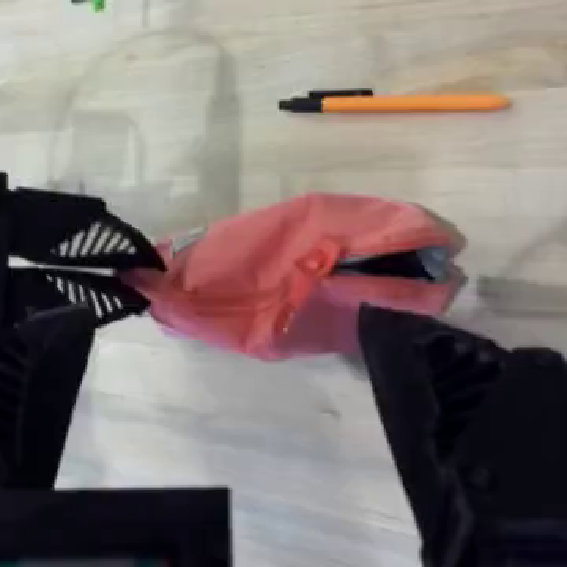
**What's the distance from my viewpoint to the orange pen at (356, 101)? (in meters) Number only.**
0.379

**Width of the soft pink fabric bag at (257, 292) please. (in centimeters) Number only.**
9.4

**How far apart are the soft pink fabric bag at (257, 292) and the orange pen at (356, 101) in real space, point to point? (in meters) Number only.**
0.143

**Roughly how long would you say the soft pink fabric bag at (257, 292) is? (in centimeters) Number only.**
18.6

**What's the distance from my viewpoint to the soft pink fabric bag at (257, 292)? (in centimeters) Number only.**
36.0

